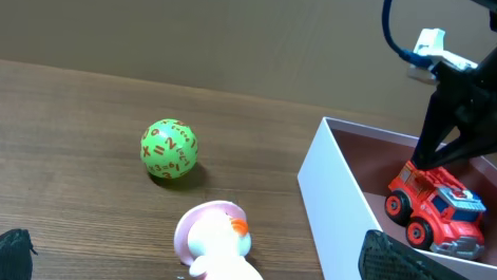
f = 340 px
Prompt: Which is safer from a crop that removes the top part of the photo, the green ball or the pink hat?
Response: The pink hat

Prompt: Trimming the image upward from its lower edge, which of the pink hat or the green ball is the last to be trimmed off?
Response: The green ball

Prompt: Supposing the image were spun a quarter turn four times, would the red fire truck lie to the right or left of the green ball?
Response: Right

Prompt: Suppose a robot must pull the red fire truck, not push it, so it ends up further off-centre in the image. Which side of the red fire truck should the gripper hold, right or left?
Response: Right

